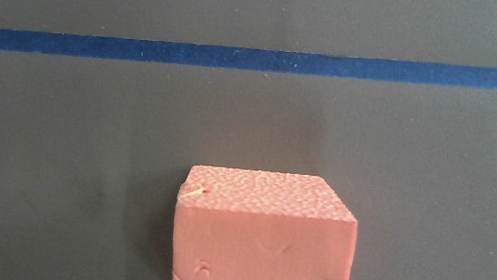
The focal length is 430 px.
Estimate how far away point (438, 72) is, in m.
0.197
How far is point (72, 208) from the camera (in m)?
0.198
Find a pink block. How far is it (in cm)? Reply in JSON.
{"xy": [264, 237], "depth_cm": 13.8}
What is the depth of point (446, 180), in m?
0.198
